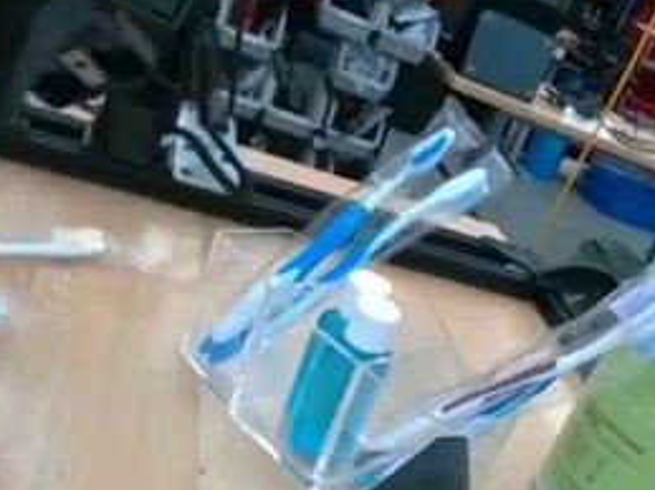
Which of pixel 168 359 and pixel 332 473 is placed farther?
pixel 168 359

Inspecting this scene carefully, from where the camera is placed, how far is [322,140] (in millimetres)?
2337

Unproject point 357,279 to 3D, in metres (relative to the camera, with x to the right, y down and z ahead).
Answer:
(0.017, 0.017, 0.416)

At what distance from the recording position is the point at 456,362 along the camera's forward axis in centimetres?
58.0

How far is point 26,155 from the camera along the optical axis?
25.07 inches

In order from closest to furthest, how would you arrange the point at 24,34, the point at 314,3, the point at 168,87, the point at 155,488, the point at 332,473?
the point at 24,34, the point at 155,488, the point at 332,473, the point at 168,87, the point at 314,3

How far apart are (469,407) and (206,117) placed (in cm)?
38.8

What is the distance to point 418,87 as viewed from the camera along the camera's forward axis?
7.745ft

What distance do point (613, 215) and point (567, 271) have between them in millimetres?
3344

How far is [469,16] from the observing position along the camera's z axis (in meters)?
2.252

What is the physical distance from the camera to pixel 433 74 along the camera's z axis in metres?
2.289

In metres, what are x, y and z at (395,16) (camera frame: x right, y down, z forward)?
(0.191, -0.597, 2.216)

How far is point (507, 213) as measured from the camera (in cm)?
361.3

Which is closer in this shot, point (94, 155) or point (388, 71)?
point (94, 155)

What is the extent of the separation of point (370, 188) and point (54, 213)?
23.6 centimetres

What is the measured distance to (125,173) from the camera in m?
0.650

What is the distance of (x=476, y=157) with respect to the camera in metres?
0.457

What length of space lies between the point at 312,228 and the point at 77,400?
0.149 m

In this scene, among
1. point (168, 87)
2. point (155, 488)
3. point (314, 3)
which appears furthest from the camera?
point (314, 3)

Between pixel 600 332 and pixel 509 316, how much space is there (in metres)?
0.362

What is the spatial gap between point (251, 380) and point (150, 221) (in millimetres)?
198

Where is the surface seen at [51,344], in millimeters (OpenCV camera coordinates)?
(-138, 53, 453)

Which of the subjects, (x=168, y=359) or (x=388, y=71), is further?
(x=388, y=71)
